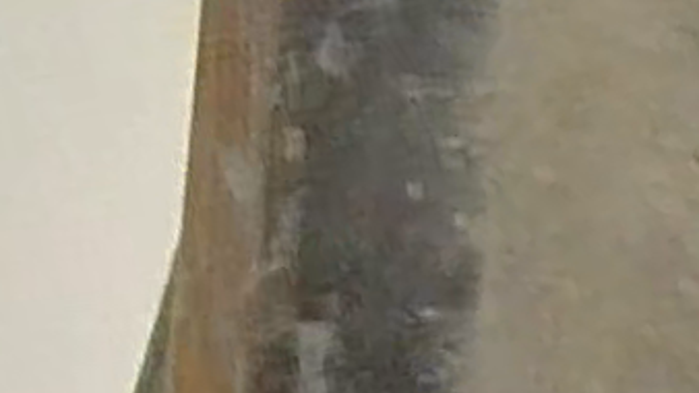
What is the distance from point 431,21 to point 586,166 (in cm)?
8.3

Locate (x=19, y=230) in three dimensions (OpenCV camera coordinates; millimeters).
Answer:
(-193, 20, 822)

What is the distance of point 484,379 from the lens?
498 mm

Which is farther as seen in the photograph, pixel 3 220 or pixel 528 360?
pixel 3 220

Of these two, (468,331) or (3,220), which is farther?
(3,220)

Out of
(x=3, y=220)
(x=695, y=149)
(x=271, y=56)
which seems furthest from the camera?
(x=3, y=220)

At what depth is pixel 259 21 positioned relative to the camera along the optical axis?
51.2cm

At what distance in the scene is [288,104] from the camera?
1.675ft

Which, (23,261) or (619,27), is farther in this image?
(23,261)

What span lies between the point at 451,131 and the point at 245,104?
0.077m

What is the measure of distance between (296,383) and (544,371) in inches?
3.52

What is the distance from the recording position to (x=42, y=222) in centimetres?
83.6

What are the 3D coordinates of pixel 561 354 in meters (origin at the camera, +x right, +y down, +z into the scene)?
(0.076, 0.056, 0.488)

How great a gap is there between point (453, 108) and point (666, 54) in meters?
0.083

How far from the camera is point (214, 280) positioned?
503 mm

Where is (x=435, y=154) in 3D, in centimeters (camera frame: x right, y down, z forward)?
(3.2, -1.6, 50.8)

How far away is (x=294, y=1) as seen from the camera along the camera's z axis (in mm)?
513

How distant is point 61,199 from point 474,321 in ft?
1.359

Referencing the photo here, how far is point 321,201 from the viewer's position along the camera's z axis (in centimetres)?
50.9

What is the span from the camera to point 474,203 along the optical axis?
1.649 ft

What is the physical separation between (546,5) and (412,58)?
0.055m

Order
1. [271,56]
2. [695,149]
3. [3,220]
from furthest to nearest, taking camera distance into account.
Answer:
1. [3,220]
2. [271,56]
3. [695,149]

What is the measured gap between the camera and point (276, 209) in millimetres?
507
